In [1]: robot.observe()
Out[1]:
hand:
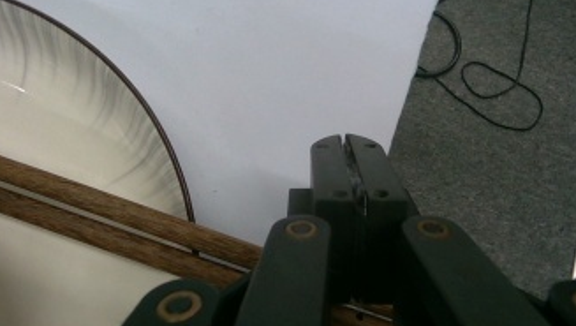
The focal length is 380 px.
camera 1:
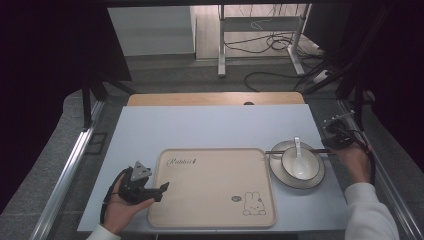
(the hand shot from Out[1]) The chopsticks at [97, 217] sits 124 mm from the camera.
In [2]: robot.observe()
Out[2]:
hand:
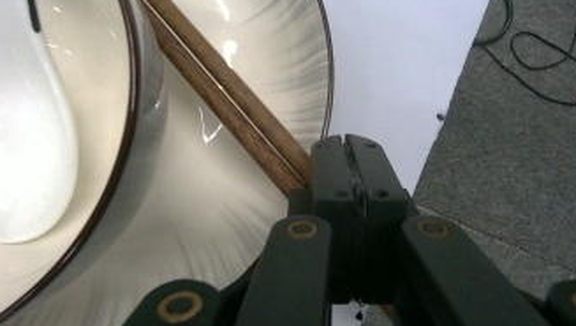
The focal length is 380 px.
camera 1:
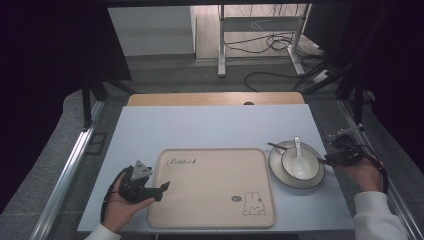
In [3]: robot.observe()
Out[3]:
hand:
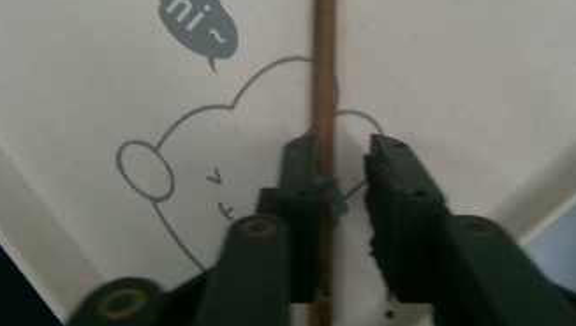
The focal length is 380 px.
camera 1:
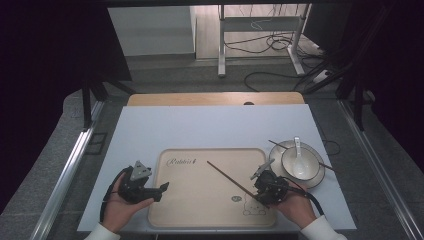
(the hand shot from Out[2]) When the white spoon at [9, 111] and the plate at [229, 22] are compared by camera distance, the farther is the plate.
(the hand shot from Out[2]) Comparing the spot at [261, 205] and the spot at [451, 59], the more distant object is the spot at [451, 59].
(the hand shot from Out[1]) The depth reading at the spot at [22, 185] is 123 mm.
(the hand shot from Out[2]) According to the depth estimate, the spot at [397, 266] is 78 mm from the camera.
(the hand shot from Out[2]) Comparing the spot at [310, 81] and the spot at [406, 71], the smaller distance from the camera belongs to the spot at [310, 81].
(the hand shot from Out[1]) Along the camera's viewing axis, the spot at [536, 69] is 890 mm out.
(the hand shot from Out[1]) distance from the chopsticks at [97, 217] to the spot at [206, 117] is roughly 52 mm
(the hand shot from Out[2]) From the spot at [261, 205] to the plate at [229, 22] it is 73 mm.
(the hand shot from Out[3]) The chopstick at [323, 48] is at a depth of 116 mm.
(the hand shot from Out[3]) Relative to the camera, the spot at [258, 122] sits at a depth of 121 mm.
